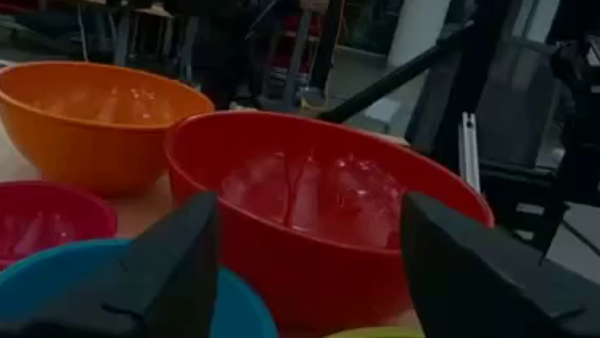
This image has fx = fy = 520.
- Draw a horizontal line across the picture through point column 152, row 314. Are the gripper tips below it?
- No.
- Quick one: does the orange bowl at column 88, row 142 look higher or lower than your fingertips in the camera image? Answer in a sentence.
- The orange bowl at column 88, row 142 is higher in the camera image.
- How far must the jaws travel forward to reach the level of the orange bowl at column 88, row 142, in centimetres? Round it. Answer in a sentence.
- The orange bowl at column 88, row 142 lies ahead of the gripper tips, along the gripper axis, by 32 centimetres.
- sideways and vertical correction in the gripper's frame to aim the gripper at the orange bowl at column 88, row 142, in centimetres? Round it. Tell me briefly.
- It's 17 centimetres left and 11 centimetres down.
